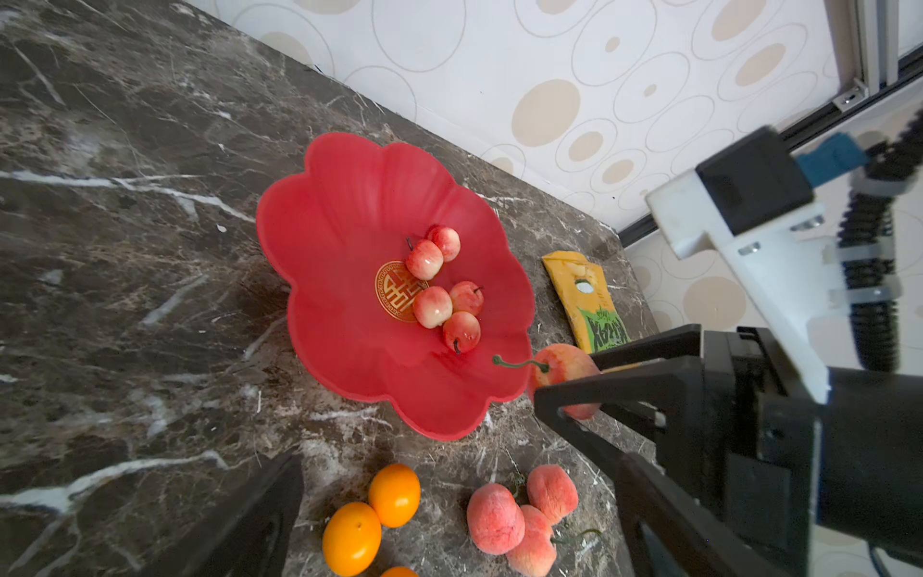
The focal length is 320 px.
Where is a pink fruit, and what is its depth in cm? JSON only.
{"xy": [495, 513], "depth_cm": 23.2}
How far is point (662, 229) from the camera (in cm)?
14.0
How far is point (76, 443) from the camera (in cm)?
15.3
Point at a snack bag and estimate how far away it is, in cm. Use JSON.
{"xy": [578, 277], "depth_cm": 49.8}
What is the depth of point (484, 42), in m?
0.39
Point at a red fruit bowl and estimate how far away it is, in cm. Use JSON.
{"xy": [338, 215], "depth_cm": 27.7}
